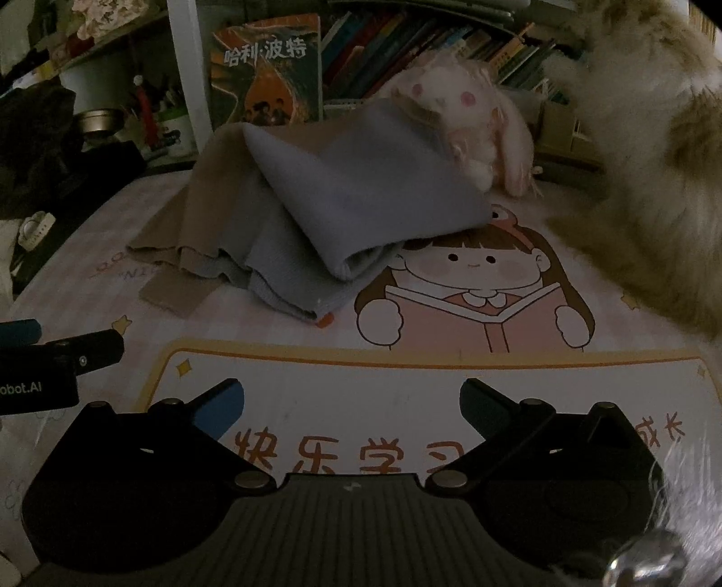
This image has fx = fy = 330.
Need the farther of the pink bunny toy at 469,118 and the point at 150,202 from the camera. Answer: I'd go with the point at 150,202.
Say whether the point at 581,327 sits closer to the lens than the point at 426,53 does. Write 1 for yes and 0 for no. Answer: 1
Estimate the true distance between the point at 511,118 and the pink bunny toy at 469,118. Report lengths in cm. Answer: I get 5.2 cm.
